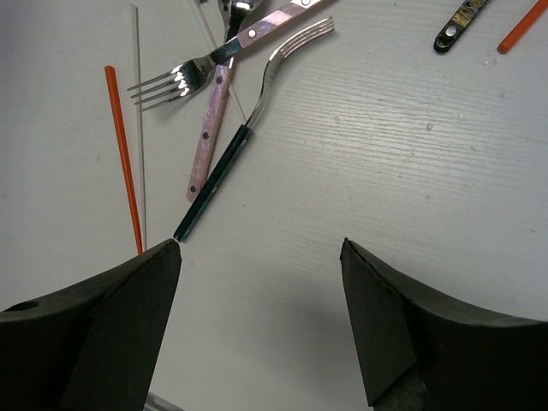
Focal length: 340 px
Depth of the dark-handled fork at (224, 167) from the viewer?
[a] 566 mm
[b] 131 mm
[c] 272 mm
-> [c] 272 mm
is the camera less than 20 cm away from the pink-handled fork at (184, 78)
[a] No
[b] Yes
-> [a] No
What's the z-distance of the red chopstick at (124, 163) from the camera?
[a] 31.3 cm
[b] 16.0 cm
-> [a] 31.3 cm
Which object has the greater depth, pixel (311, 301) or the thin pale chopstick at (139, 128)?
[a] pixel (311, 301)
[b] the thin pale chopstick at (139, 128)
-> [b] the thin pale chopstick at (139, 128)
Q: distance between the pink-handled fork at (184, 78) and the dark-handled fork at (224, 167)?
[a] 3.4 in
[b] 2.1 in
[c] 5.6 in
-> [a] 3.4 in
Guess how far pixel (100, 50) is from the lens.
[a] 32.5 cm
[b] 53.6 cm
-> [a] 32.5 cm
